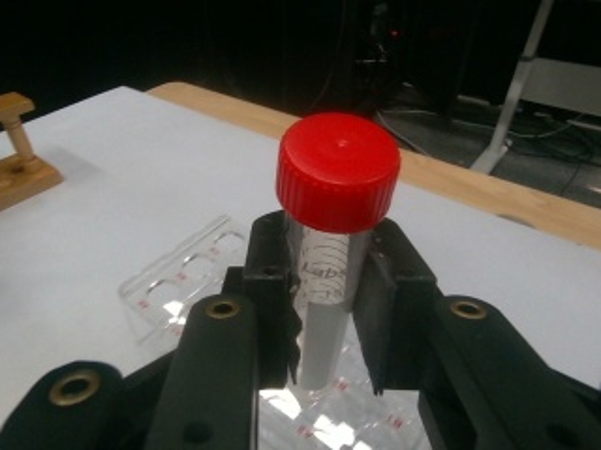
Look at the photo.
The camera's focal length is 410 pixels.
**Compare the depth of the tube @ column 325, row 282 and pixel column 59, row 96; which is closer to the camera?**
the tube @ column 325, row 282

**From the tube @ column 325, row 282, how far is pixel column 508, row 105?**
169.2 cm

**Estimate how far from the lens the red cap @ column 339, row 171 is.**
5.6 cm

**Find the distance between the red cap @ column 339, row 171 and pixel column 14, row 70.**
123.7 cm

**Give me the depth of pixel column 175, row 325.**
18.7 cm

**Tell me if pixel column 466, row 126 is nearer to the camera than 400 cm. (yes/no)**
yes

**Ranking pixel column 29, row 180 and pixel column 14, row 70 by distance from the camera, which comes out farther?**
pixel column 14, row 70

